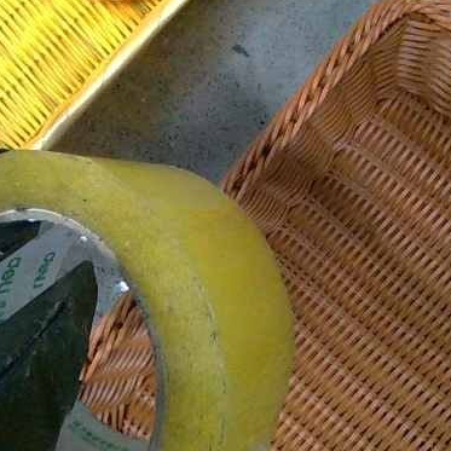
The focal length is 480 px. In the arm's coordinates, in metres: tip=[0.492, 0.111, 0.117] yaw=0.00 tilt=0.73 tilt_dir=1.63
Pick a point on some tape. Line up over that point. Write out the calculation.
Tape: at (196, 264)
Going straight down, the gripper lands at: (280, 272)
Gap right in the picture ≈ -0.019 m
Gap up in the picture ≈ 0.001 m
Picture right, in the arm's axes = (cos(yaw), sin(yaw)) = (cos(0.00), sin(0.00)) = (1.000, 0.000)
Picture up, in the arm's axes = (-sin(yaw), cos(yaw)) = (0.000, 1.000)
Move = gap right × picture right + gap up × picture up = -0.019 × (1.000, 0.000) + 0.001 × (0.000, 1.000) = (-0.019, 0.001) m
New position = tip + move = (0.492, 0.111) + (-0.019, 0.001) = (0.473, 0.112) m
Length of the move = √((-0.019)² + 0.001²) = 0.019 m
Lined up before the move (within 0.02 m)? 0.019 < 0.02, so yes
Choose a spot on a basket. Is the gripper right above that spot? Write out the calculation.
Basket: at (435, 155)
Going straight down, the gripper lands at: (280, 272)
Gap right in the picture ≈ 0.099 m
Gap up in the picture ≈ 0.069 m
Picture right, in the arm's axes = (cos(yaw), sin(yaw)) = (cos(0.00), sin(0.00)) = (1.000, 0.000)
Picture up, in the arm's axes = (-sin(yaw), cos(yaw)) = (0.000, 1.000)
Move = gap right × picture right + gap up × picture up = 0.099 × (1.000, 0.000) + 0.069 × (0.000, 1.000) = (0.099, 0.069) m
New position = tip + move = (0.492, 0.111) + (0.099, 0.069) = (0.591, 0.180) m
Length of the move = √(0.099² + 0.069²) = 0.121 m
Lined up (within 0.02 m)? 0.121 ≥ 0.02, so no
